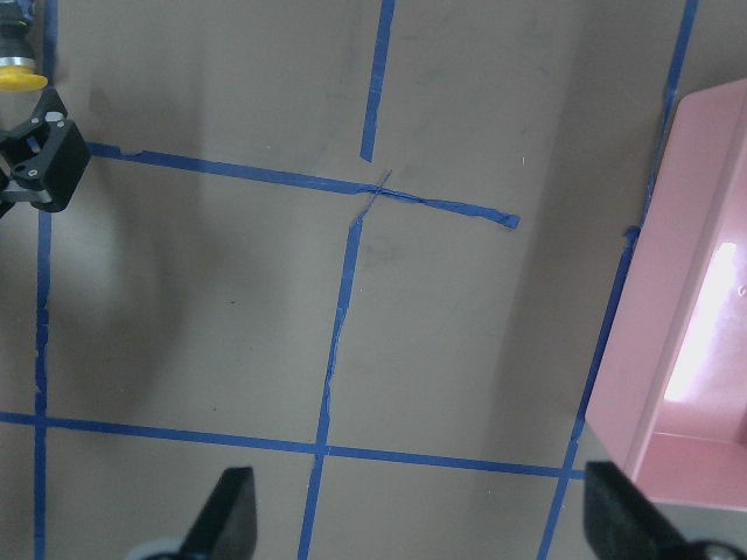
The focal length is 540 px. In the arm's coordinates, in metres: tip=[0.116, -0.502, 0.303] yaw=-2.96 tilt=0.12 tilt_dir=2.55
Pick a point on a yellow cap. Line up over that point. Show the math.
Yellow cap: at (16, 78)
Spot straight below the gripper: (362, 285)
Error right in the picture ≈ -0.237 m
Error up in the picture ≈ 0.162 m
Picture right, in the arm's axes = (cos(yaw), sin(yaw)) = (cos(-2.96), sin(-2.96)) = (-0.984, -0.181)
Picture up, in the arm's axes = (-sin(yaw), cos(yaw)) = (0.181, -0.984)
Move = error right × picture right + error up × picture up = -0.237 × (-0.984, -0.181) + 0.162 × (0.181, -0.984) = (0.263, -0.117) m
New position = tip + move = (0.116, -0.502) + (0.263, -0.117) = (0.379, -0.619) m
Length of the move = √(0.263² + (-0.117)²) = 0.288 m
Already lined up (within 0.02 m)? 0.288 ≥ 0.02, so no
